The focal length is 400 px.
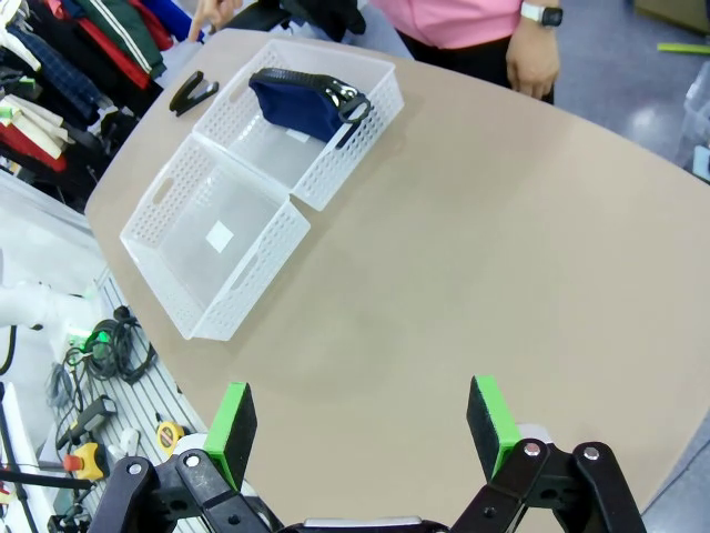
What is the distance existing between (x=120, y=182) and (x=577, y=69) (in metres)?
1.766

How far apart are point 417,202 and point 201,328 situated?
299 mm

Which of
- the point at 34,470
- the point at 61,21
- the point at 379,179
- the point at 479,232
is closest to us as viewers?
the point at 479,232

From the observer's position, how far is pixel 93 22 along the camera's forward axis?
1210 mm

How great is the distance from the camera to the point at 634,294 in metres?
0.331

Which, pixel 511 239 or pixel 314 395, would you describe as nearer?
pixel 511 239

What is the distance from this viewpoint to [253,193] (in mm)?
590

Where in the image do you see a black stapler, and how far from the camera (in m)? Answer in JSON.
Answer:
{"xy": [194, 91], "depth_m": 0.801}

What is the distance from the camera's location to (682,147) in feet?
3.653

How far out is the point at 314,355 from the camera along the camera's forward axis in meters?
0.460

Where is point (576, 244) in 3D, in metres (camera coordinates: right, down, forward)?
(0.227, -0.030, 0.372)

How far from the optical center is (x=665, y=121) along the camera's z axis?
1.171m

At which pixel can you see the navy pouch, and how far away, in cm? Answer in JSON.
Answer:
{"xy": [302, 100], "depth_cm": 52.0}

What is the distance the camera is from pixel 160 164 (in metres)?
0.753

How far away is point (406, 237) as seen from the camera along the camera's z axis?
46.0 cm

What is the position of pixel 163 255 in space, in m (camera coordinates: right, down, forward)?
(-0.328, -0.031, 0.637)

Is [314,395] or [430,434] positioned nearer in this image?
[430,434]

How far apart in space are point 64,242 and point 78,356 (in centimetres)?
120.1

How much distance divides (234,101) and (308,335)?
1.392 feet
